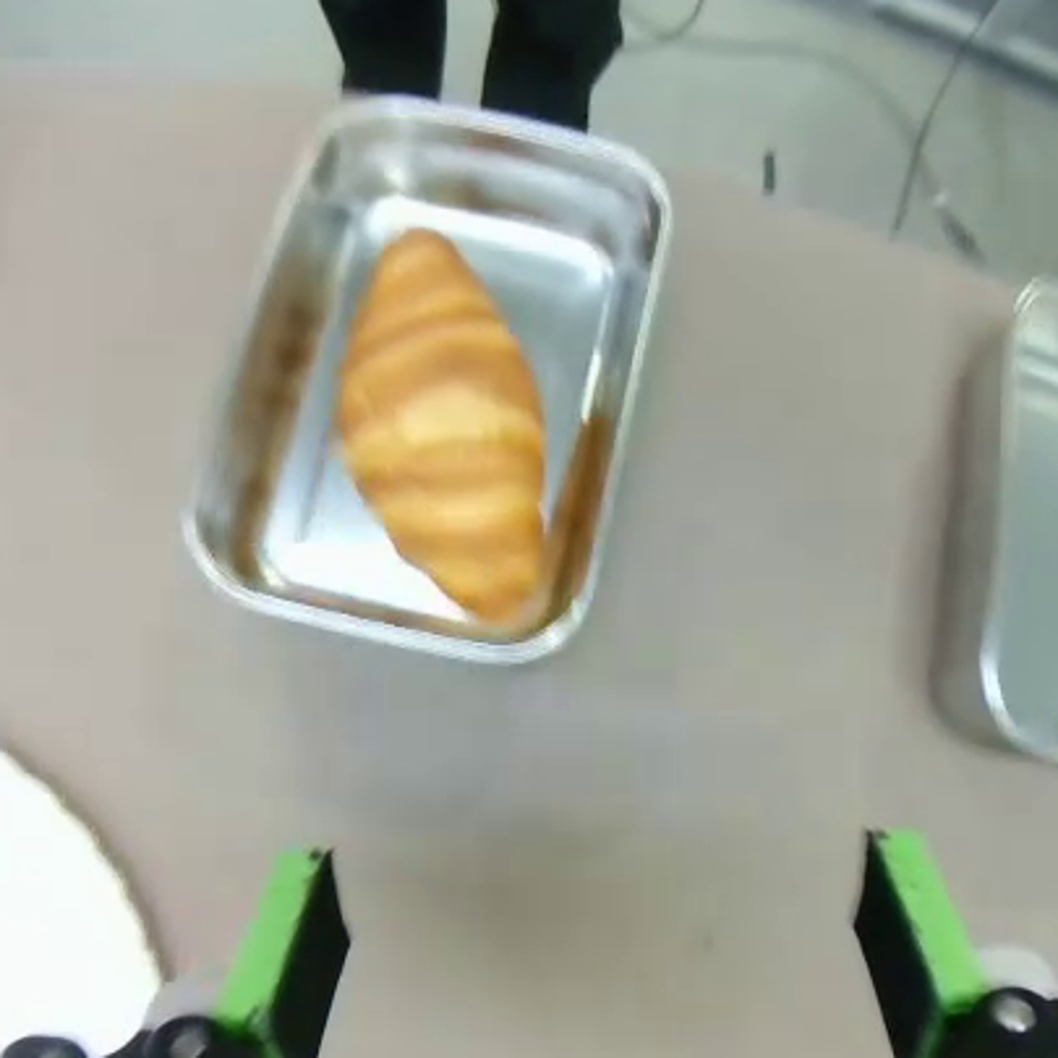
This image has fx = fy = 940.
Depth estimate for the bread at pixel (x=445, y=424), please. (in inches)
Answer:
11.6 in.
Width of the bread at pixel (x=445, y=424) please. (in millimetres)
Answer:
69 mm.
